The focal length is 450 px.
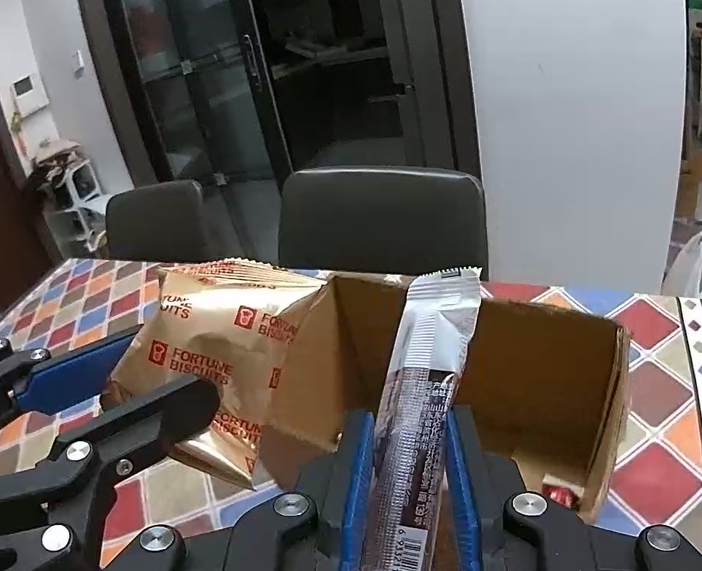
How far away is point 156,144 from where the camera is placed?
6.032ft

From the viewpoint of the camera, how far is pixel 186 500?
387 millimetres

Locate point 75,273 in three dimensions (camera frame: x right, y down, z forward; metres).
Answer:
(-0.677, -0.032, 0.950)

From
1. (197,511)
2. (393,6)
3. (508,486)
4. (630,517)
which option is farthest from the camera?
(393,6)

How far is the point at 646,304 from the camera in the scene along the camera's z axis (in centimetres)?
45.2

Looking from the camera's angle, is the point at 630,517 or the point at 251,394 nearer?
the point at 251,394

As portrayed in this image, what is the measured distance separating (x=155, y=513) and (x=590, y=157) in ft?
4.11

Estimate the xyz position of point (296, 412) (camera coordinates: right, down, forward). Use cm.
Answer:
(-4.4, 9.8, 34.1)

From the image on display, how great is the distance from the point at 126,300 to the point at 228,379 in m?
0.73

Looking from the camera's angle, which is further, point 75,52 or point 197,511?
point 75,52

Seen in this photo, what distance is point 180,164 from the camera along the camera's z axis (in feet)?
6.20

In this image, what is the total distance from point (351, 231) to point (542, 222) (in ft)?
2.64

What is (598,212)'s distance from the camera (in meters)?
1.17

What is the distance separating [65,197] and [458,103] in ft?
6.09

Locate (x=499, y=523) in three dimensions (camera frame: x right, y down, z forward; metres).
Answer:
(0.026, 0.043, 0.069)

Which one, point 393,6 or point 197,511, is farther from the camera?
point 393,6

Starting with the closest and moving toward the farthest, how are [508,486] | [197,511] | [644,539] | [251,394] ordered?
1. [644,539]
2. [508,486]
3. [251,394]
4. [197,511]

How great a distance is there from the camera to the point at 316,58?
3.10 metres

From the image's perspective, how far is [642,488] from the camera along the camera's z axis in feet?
0.93

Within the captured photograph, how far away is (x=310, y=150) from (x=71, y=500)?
345.6 cm

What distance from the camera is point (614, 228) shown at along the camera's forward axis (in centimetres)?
116.9

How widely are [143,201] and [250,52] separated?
0.77m

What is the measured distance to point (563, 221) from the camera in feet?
4.04
